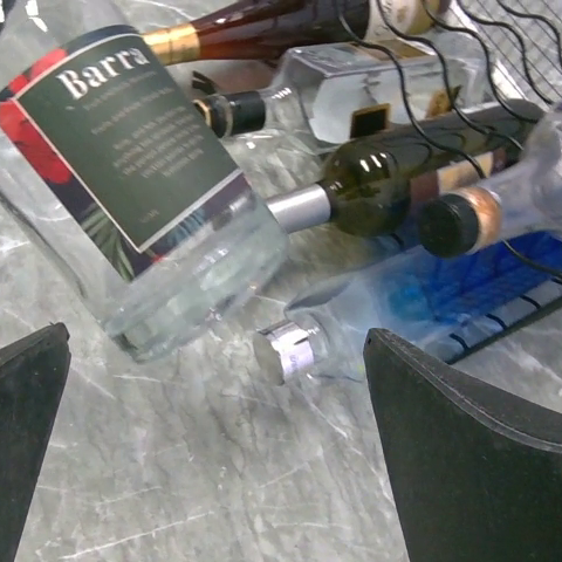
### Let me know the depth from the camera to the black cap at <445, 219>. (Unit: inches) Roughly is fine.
9

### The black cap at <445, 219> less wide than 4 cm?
yes

